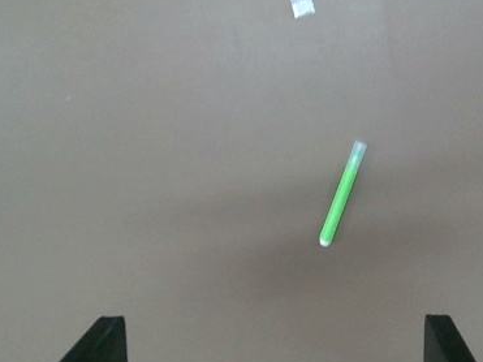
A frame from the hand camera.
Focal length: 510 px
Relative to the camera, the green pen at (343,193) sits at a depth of 60 cm.
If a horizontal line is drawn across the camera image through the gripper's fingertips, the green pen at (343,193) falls above it.
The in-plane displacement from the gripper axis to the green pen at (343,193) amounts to 5 cm right and 4 cm down.
